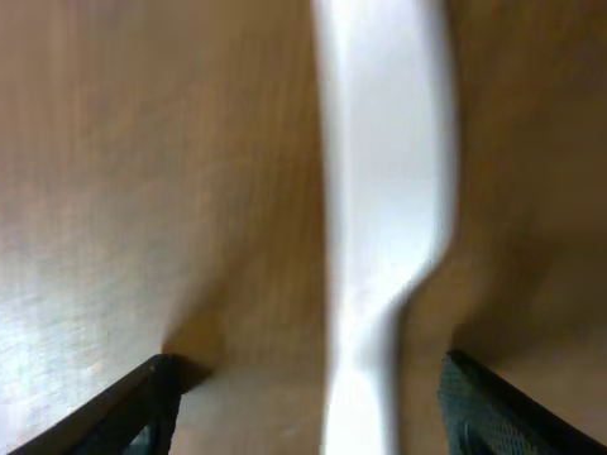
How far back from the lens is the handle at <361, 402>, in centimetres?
Roughly 9.9 cm
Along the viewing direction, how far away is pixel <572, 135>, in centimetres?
Roughly 7.9 cm
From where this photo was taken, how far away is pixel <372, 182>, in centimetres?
Roughly 8.2 cm
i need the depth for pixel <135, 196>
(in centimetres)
Roughly 8.3 cm
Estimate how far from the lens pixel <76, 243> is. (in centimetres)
Roughly 8.6 cm
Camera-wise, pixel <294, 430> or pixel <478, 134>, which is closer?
Pixel <478, 134>
